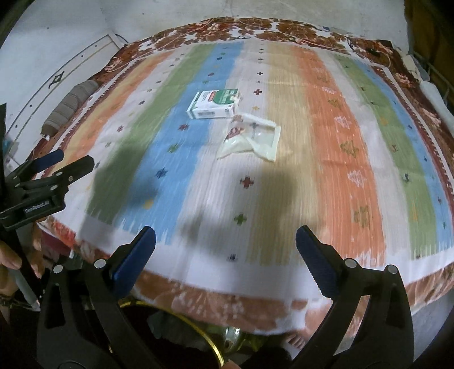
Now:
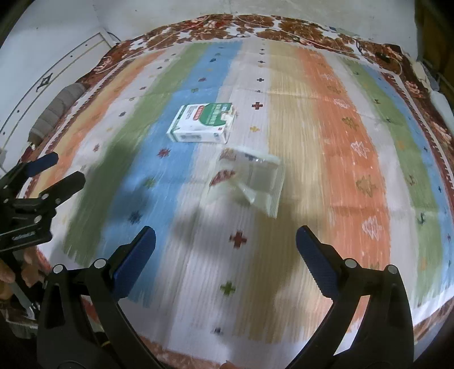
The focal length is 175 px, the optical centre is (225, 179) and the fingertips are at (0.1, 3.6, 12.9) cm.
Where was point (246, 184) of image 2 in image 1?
[251, 138]
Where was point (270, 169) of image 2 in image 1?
[269, 130]
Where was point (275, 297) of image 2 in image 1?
[280, 222]
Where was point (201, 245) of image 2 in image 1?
[217, 188]
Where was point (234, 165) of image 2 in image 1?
[242, 125]
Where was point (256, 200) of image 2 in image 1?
[259, 149]
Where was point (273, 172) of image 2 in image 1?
[271, 132]
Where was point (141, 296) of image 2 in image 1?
[164, 234]
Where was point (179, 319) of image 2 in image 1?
[198, 251]
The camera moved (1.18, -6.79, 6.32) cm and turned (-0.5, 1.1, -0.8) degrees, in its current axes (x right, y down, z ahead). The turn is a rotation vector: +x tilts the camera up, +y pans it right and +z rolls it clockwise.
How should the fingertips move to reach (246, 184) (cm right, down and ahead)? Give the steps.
Match in image 1: (251, 138)
Lens distortion: small
With the camera's turn undone = (251, 138) rotated by (0.5, -1.1, 0.8) degrees = (248, 137)
Parallax in y = 137 - 184 = -47 px
Pixels from centre = 137 - 179 = -42 px
Depth = (focal length · move down - pixels from centre · move ahead) / parallax = (175 · (-6.79) - (-42) · 6.32) / (-47) = (-1188.25 - (-265.44)) / (-47) = -922.81 / (-47) = 19.6 cm
Right of the camera = (x - centre x) · depth / focal length = (246 - 225) · 19.6 / 175 = 2.4 cm
Down from the camera = (y - centre y) · depth / focal length = (184 - 179) · 19.6 / 175 = 0.6 cm
From the fingertips = (right, down, depth) - fingertips = (2.4, 0.6, 19.6) - (0.1, 3.6, 12.9) = (2.3, -3.0, 6.7) cm
Would closing now pinch that exact spot? no
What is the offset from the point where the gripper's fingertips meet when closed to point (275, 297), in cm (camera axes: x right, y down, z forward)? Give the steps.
Match in image 1: (280, 222)
Lens distortion: too large to triangulate
Depth by eye ≈ 15.0 cm
Right of the camera ≈ 5.3 cm
Down from the camera ≈ 12.6 cm
From the fingertips = (right, down, depth) - fingertips = (5.3, 12.6, 15.0) - (0.1, 3.6, 12.9) = (5.2, 9.0, 2.1) cm
Would closing now pinch that exact spot? no
